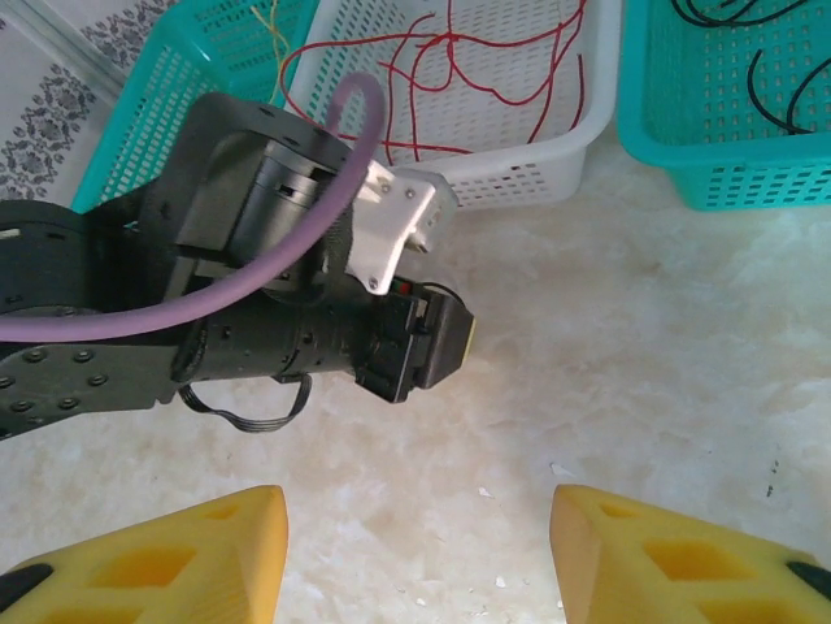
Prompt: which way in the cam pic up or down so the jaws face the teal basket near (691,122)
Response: up

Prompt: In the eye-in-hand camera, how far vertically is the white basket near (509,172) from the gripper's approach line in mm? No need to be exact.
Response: 13 up

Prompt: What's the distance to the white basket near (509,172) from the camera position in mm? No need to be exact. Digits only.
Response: 330

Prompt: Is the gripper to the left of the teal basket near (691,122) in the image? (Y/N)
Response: Y.

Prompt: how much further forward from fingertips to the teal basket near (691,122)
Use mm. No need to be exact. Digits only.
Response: 336

